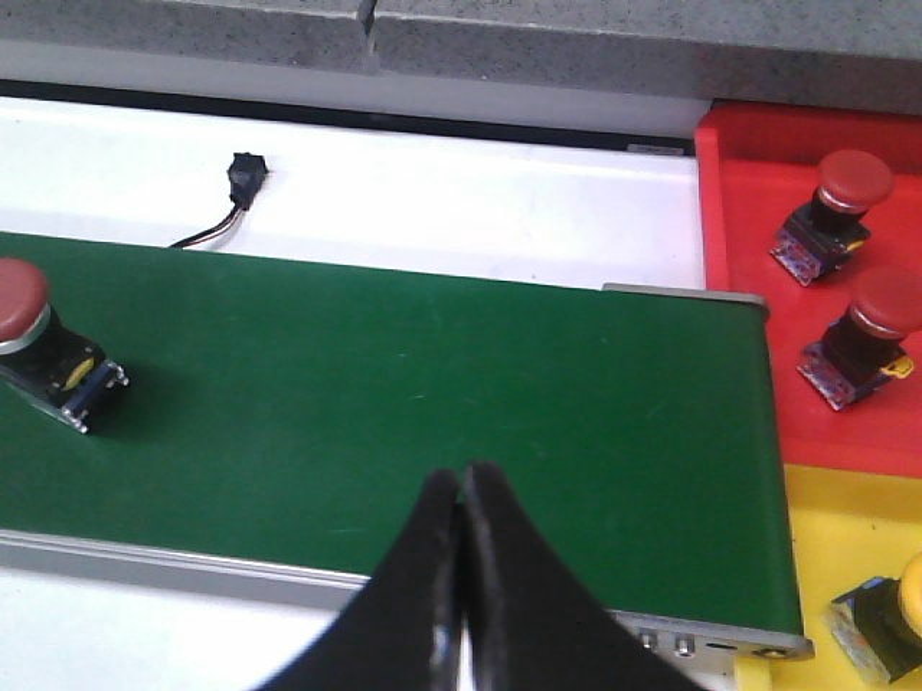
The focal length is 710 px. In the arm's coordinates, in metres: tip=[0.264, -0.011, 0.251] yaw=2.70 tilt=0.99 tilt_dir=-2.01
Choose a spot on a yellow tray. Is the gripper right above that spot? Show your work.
Yellow tray: at (856, 521)
Going straight down, the gripper lands: below the picture
Error right in the picture ≈ 0.184 m
Error up in the picture ≈ 0.085 m
Picture right, in the arm's axes = (cos(yaw), sin(yaw)) = (cos(2.70), sin(2.70)) = (-0.904, 0.427)
Picture up, in the arm's axes = (-sin(yaw), cos(yaw)) = (-0.427, -0.904)
Move = error right · picture right + error up · picture up = 0.184 · (-0.904, 0.427) + 0.085 · (-0.427, -0.904) = (-0.203, 0.002) m
Target = tip + move = (0.264, -0.011) + (-0.203, 0.002) = (0.061, -0.009) m
Distance to move = √((-0.203)² + 0.002²) = 0.203 m
Lined up (within 0.02 m)? 0.203 ≥ 0.02, so no
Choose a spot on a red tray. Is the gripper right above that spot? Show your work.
Red tray: at (759, 151)
Going straight down, the gripper lands: below the picture
Error right in the picture ≈ 0.193 m
Error up in the picture ≈ 0.327 m
Picture right, in the arm's axes = (cos(yaw), sin(yaw)) = (cos(2.70), sin(2.70)) = (-0.904, 0.427)
Picture up, in the arm's axes = (-sin(yaw), cos(yaw)) = (-0.427, -0.904)
Move = error right · picture right + error up · picture up = 0.193 · (-0.904, 0.427) + 0.327 · (-0.427, -0.904) = (-0.314, -0.213) m
Target = tip + move = (0.264, -0.011) + (-0.314, -0.213) = (-0.050, -0.224) m
Distance to move = √((-0.314)² + (-0.213)²) = 0.379 m
Lined up (within 0.02 m)? 0.379 ≥ 0.02, so no
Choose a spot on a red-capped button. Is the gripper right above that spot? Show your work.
Red-capped button: at (23, 284)
Going straight down, the gripper lands: below the picture
Error right in the picture ≈ -0.166 m
Error up in the picture ≈ 0.128 m
Picture right, in the arm's axes = (cos(yaw), sin(yaw)) = (cos(2.70), sin(2.70)) = (-0.904, 0.427)
Picture up, in the arm's axes = (-sin(yaw), cos(yaw)) = (-0.427, -0.904)
Move = error right · picture right + error up · picture up = -0.166 · (-0.904, 0.427) + 0.128 · (-0.427, -0.904) = (0.095, -0.187) m
Target = tip + move = (0.264, -0.011) + (0.095, -0.187) = (0.359, -0.198) m
Distance to move = √(0.095² + (-0.187)²) = 0.210 m
Lined up (within 0.02 m)? 0.210 ≥ 0.02, so no
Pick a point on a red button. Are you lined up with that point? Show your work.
Red button: at (888, 291)
Going straight down, the gripper lands: below the picture
Error right in the picture ≈ 0.191 m
Error up in the picture ≈ 0.164 m
Picture right, in the arm's axes = (cos(yaw), sin(yaw)) = (cos(2.70), sin(2.70)) = (-0.904, 0.427)
Picture up, in the arm's axes = (-sin(yaw), cos(yaw)) = (-0.427, -0.904)
Move = error right · picture right + error up · picture up = 0.191 · (-0.904, 0.427) + 0.164 · (-0.427, -0.904) = (-0.243, -0.067) m
Target = tip + move = (0.264, -0.011) + (-0.243, -0.067) = (0.021, -0.078) m
Distance to move = √((-0.243)² + (-0.067)²) = 0.252 m
Lined up (within 0.02 m)? 0.252 ≥ 0.02, so no
